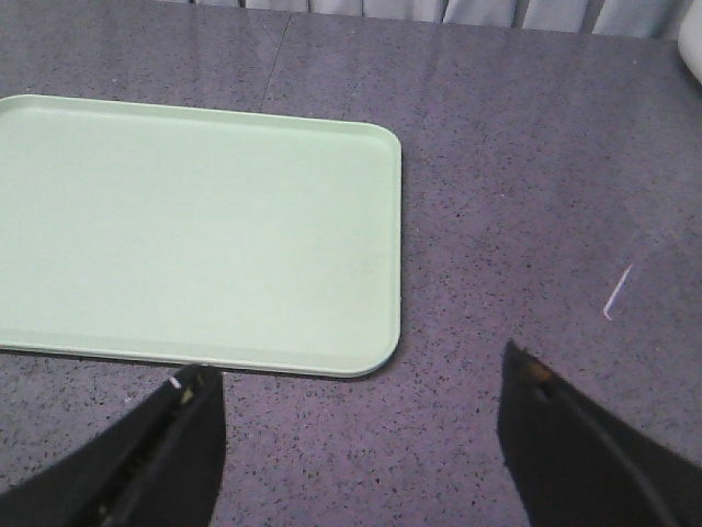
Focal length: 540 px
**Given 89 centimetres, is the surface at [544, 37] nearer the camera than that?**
Yes

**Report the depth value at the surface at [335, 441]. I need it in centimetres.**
30.9

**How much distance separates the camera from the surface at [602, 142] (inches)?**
20.4

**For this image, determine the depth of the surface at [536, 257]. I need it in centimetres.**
41.2

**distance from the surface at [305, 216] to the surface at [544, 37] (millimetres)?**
430

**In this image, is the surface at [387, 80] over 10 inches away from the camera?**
Yes

